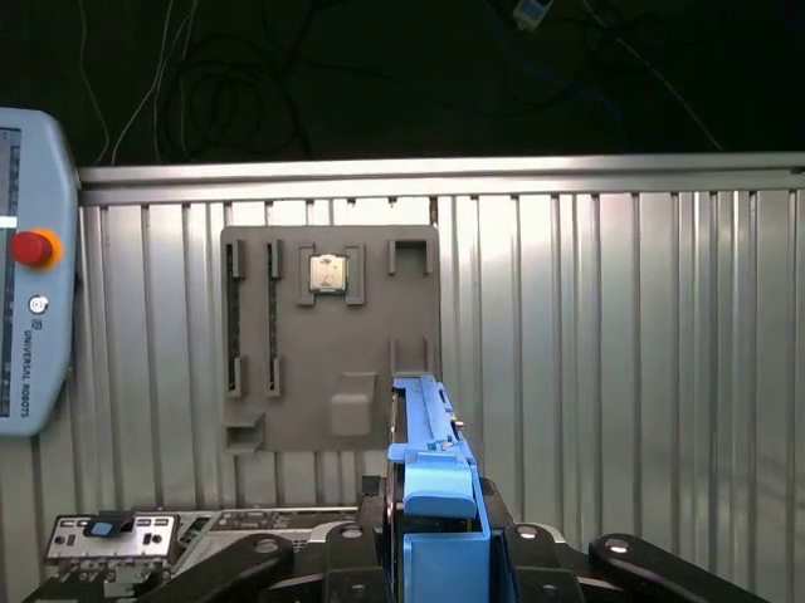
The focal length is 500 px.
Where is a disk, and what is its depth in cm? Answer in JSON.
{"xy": [425, 422], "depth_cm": 17.9}
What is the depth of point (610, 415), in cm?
49.7
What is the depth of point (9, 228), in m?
0.440
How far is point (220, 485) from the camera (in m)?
0.492
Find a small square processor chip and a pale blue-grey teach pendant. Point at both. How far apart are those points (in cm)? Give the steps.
Small square processor chip: at (328, 273), depth ≈ 46.4 cm
Pale blue-grey teach pendant: at (32, 325), depth ≈ 44.4 cm
Gap in the image plane ≈ 27.1 cm
Depth gap = 46.4 − 44.4 = 2.0 cm
Total distance = √(gap in the image plane² + depth gap²) = √(27.1² + 2.0²) = 27.2 cm
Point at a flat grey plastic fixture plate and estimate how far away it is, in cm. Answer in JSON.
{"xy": [291, 376], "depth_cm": 47.9}
